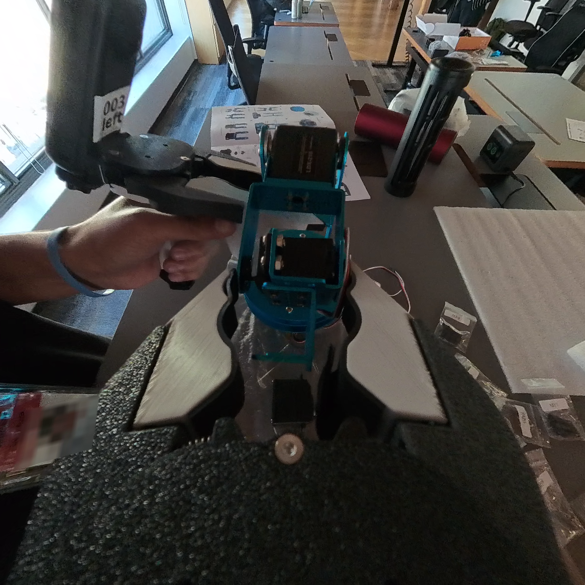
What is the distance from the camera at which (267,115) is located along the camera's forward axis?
0.606 meters

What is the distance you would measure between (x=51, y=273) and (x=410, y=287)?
1.300 ft

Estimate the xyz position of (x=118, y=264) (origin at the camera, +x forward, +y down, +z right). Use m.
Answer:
(0.202, -0.023, -0.143)

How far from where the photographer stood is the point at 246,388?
26.6 centimetres

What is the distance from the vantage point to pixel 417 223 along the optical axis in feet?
1.365

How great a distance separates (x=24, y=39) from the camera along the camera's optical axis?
163.9 centimetres

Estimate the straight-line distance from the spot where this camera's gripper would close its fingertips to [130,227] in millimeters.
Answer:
128

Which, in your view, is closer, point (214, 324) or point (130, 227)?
point (214, 324)

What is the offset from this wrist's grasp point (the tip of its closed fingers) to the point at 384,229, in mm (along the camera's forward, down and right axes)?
(254, -88, 154)

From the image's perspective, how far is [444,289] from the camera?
1.127ft

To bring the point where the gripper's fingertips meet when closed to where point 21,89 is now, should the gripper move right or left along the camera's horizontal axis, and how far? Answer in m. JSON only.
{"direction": "left", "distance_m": 1.798}

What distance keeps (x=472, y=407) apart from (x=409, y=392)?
1.5cm

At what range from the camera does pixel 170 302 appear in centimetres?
32.3

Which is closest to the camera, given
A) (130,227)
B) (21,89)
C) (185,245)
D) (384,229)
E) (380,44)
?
(130,227)

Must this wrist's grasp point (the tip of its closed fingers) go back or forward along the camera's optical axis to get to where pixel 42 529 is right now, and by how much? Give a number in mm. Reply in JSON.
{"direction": "back", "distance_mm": 108}

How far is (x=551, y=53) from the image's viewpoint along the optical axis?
235.2 cm

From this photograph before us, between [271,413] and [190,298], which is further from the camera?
[190,298]

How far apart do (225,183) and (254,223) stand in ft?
0.176

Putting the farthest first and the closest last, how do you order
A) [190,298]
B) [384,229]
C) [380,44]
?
[380,44] → [384,229] → [190,298]

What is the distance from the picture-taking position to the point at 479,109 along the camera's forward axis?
1628mm

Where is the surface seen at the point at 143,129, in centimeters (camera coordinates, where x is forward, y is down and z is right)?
(247.3, -163.8, -150.3)

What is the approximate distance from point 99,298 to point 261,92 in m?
1.566

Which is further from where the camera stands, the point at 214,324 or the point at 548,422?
the point at 548,422

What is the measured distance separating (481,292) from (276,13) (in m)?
4.350

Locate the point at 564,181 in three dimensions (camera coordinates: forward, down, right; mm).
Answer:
(1349, -610, 1493)

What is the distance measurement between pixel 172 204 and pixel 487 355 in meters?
0.361

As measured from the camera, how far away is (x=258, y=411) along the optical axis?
0.832ft
